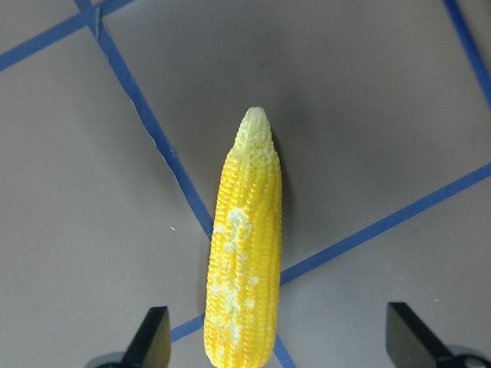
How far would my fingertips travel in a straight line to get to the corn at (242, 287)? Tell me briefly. Approximately 6.6 cm.
